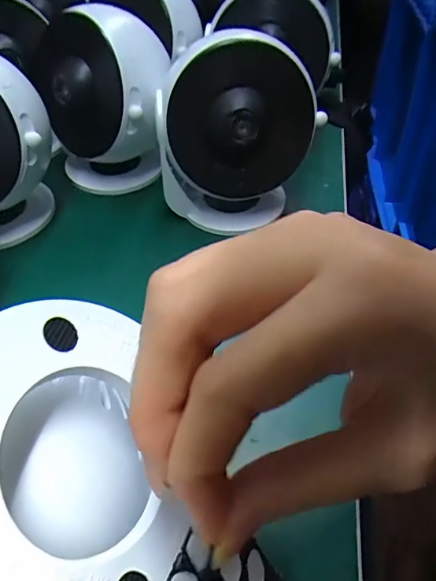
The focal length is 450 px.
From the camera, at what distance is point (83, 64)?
319mm

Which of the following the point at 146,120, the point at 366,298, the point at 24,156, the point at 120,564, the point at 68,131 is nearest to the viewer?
the point at 366,298

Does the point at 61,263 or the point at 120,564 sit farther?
the point at 61,263

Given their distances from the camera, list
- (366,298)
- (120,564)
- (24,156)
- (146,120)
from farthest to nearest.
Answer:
1. (146,120)
2. (24,156)
3. (120,564)
4. (366,298)

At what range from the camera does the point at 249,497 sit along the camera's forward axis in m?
0.100

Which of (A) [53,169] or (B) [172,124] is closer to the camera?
(B) [172,124]

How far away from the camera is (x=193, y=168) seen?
11.99 inches

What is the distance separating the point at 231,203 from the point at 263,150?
47mm

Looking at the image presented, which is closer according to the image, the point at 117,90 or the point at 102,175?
the point at 117,90

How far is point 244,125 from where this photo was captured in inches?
11.30

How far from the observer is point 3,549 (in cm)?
9.3

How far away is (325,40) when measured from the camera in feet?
1.203

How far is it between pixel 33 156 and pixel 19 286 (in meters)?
0.137

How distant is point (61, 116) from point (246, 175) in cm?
16.2

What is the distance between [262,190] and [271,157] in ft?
0.078

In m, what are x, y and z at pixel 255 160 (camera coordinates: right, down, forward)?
(0.025, -0.086, 0.302)

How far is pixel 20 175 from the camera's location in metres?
0.296

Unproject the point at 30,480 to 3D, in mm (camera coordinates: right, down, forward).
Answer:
(-48, 49, 117)

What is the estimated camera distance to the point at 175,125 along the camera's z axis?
0.290 m

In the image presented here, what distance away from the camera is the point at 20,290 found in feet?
1.279

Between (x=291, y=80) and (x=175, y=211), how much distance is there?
4.82 inches

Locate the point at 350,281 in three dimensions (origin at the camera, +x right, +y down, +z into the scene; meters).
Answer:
(0.026, -0.002, 0.089)
